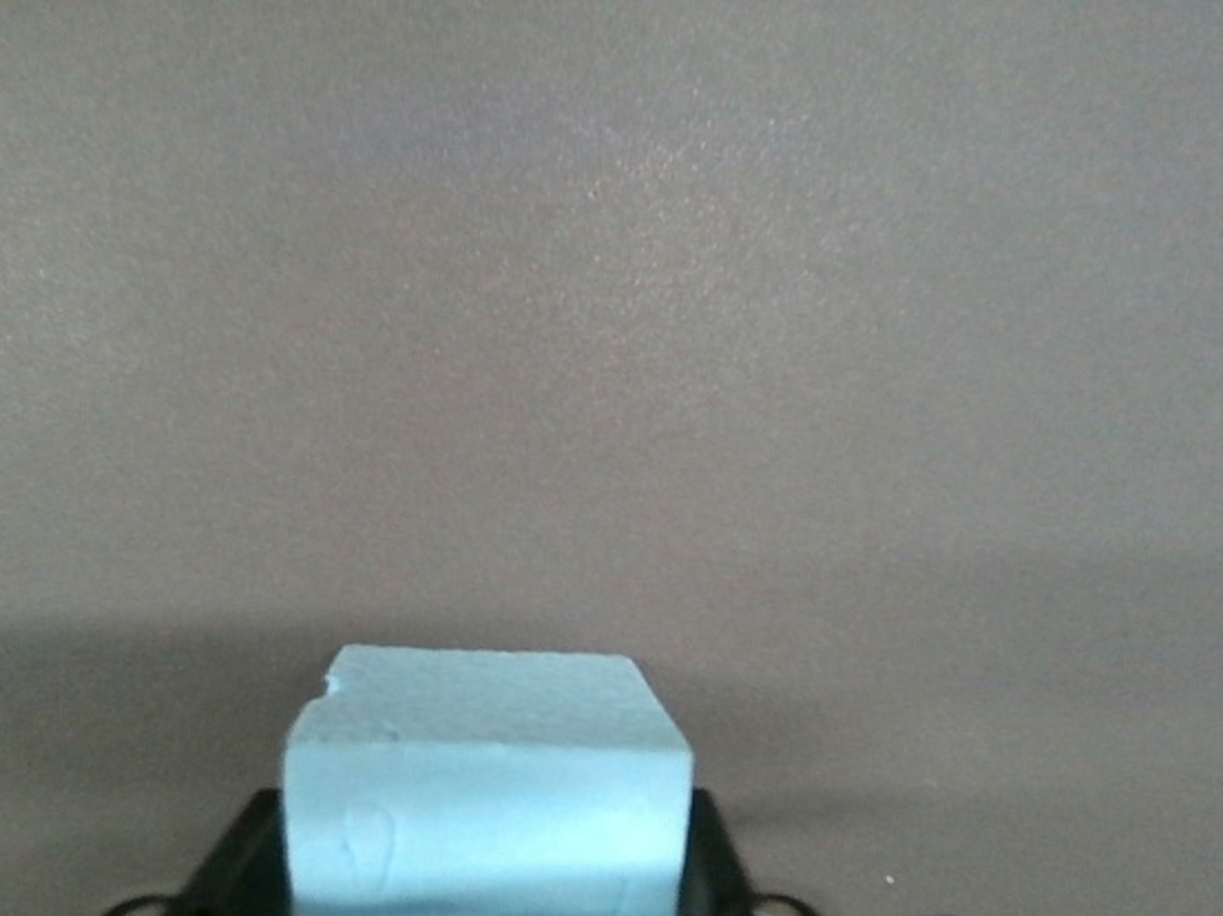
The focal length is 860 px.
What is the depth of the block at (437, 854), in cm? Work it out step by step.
True size ≈ 5.9 cm
Endpoints: (288, 854), (682, 854)
Size in pixels = 682 − 288 = 394 px
Distance = focal length × true size / size in pixels = 860 × 5.9 / 394 = 12.9 cm
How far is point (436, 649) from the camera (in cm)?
17.5
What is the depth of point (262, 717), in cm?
17.5
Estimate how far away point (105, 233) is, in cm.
16.3
